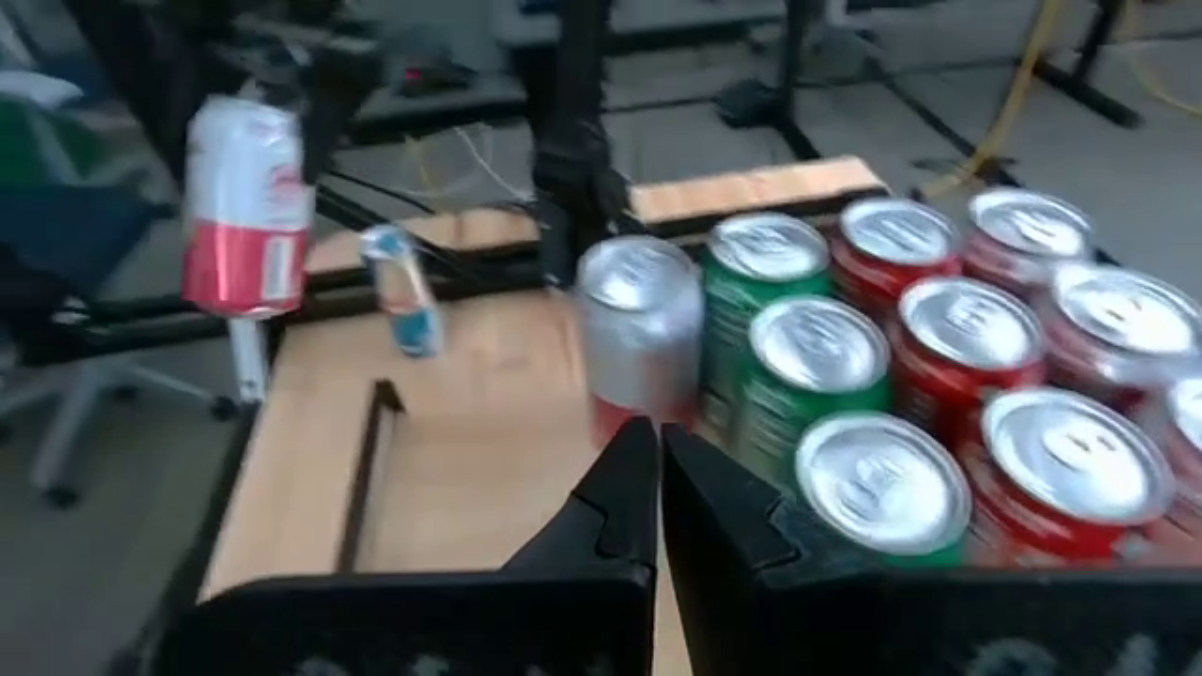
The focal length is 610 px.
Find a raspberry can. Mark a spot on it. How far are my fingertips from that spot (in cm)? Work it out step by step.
Where the fingertips would meet: at (671, 441), depth ≈ 10.9 cm
Raspberry can: at (245, 207), depth ≈ 34.0 cm
Ahead = object depth − fingertip depth = 34.0 − 10.9 = 23.1 cm
Right of the fingertips ≈ -21.8 cm
Down from the fingertips ≈ -9.2 cm
Distance = √(ahead² + right² + down²) = √(23.1² + (-21.8)² + (-9.2)²) = 33.1 cm
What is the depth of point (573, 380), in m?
0.608
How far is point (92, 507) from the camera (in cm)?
152.8
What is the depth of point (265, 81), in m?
0.351
